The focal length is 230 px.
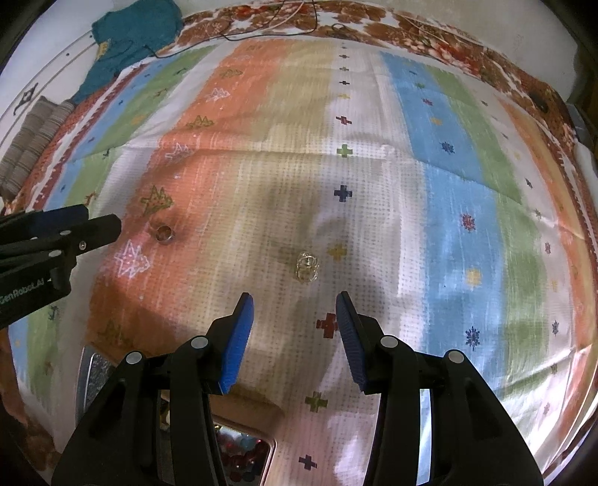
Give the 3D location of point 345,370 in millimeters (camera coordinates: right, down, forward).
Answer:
(33, 90, 145)

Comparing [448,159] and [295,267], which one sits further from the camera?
[448,159]

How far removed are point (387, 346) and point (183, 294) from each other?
165 millimetres

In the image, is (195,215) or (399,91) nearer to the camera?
(195,215)

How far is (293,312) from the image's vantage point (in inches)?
6.67

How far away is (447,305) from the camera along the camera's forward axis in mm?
165

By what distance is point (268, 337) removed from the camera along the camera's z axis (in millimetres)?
163

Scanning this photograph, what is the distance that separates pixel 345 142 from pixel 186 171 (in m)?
0.18

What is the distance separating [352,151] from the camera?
0.728ft

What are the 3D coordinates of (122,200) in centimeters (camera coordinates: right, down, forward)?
(-20.7, -5.2, 20.9)

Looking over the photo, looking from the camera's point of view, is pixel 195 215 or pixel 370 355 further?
pixel 195 215

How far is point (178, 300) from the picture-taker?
0.17m

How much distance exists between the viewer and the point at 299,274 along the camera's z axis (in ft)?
0.59

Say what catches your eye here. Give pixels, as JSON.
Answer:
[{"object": "folded striped fabric", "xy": [37, 137]}, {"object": "mirror", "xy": [243, 448]}]

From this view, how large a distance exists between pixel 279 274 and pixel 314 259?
3.0 centimetres

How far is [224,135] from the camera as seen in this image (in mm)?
242

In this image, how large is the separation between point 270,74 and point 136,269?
34.1 cm

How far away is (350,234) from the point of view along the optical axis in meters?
0.19
